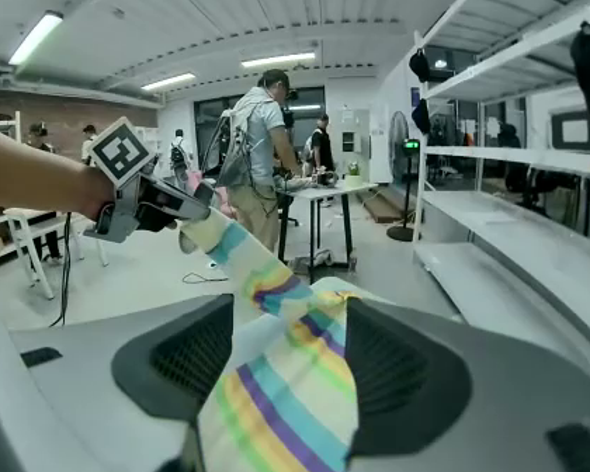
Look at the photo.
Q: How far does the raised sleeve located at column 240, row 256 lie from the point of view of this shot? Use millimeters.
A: 372 millimeters.
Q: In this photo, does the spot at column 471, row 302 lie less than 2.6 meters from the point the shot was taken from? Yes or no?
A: yes
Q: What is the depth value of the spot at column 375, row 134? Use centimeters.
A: Roughly 394.3 centimeters from the viewpoint.
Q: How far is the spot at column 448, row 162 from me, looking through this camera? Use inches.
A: It's about 171.4 inches away.
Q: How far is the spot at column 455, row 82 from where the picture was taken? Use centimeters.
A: 85.4 centimeters, roughly.
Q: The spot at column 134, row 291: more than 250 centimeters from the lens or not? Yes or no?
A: no
